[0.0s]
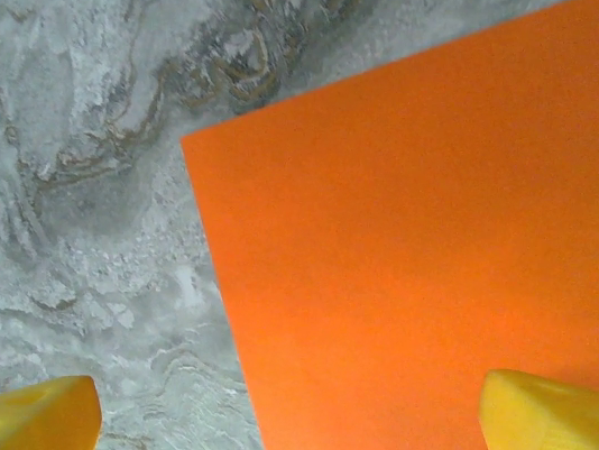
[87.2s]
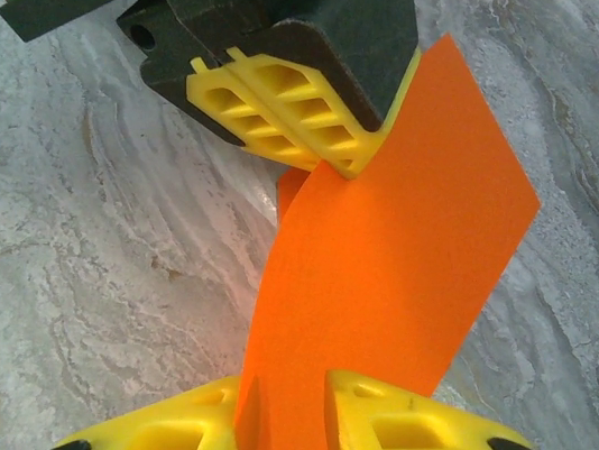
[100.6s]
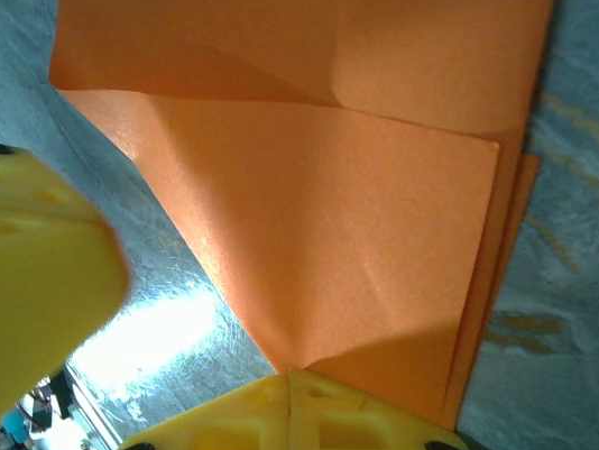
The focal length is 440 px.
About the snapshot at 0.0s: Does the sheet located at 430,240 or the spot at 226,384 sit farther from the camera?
The spot at 226,384.
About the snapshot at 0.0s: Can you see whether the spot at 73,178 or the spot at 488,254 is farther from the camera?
The spot at 73,178.
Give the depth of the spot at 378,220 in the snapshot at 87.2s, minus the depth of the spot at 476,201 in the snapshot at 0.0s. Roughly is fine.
31 millimetres.
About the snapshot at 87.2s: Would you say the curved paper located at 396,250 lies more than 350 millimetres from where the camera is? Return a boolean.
False
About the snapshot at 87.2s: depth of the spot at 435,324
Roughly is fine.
Around 163 millimetres.
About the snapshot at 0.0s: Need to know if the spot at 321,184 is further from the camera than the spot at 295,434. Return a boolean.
False
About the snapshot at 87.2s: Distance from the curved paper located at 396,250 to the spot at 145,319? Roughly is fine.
Around 87 millimetres.
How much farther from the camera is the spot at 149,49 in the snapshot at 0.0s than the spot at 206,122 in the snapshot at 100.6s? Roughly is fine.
73 millimetres.
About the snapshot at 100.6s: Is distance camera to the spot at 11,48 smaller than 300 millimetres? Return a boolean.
True
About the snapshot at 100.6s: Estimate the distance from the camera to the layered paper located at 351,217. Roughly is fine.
Around 65 millimetres.
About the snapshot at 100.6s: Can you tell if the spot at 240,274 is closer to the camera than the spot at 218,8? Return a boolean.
False
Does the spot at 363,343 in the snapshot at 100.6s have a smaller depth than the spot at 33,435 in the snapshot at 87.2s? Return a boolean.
True
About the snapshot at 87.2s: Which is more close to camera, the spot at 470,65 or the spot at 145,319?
The spot at 145,319.
